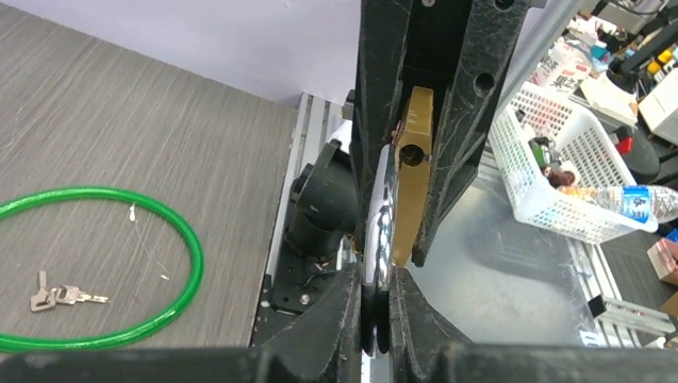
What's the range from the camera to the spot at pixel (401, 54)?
7.5in.
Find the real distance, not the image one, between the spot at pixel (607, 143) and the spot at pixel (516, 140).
10.0in.
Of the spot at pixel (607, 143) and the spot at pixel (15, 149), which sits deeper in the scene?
The spot at pixel (607, 143).
